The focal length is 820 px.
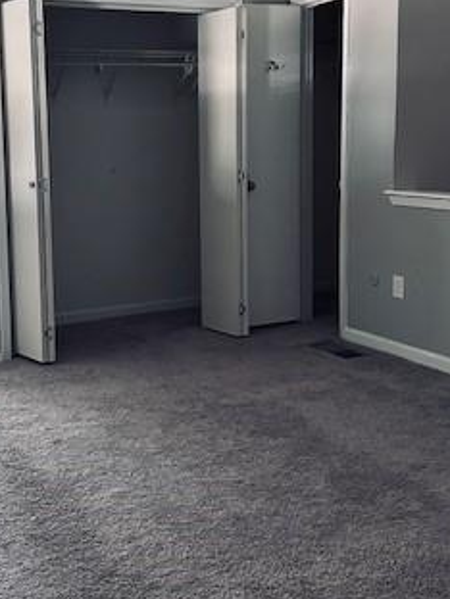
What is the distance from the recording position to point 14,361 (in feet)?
14.9

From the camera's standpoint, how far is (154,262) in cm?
577

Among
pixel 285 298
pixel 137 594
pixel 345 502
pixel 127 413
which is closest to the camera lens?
pixel 137 594

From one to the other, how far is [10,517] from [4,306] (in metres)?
2.01

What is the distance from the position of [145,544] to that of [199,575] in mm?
237

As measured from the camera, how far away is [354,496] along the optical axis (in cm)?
292

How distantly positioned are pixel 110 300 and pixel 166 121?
4.31ft

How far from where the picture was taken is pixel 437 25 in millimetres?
4469

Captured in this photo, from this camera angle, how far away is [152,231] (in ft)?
18.8

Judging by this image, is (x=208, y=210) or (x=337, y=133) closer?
(x=208, y=210)

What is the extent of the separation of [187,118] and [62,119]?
0.93 meters

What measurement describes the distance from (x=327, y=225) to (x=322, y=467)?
3.28 m

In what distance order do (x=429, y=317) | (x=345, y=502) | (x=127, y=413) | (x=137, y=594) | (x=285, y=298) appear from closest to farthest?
1. (x=137, y=594)
2. (x=345, y=502)
3. (x=127, y=413)
4. (x=429, y=317)
5. (x=285, y=298)

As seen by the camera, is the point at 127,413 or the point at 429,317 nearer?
the point at 127,413

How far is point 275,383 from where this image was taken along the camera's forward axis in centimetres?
417

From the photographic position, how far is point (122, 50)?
210 inches

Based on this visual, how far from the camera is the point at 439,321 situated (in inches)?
172

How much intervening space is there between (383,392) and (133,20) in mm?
3112

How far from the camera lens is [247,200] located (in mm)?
5021

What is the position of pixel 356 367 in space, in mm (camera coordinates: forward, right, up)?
(4440, 679, -350)

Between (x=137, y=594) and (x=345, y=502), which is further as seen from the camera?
(x=345, y=502)

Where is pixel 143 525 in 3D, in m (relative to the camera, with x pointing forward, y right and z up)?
(2.68, -0.27, -0.72)

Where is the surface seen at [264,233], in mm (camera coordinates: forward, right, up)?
(5190, 241, 422)
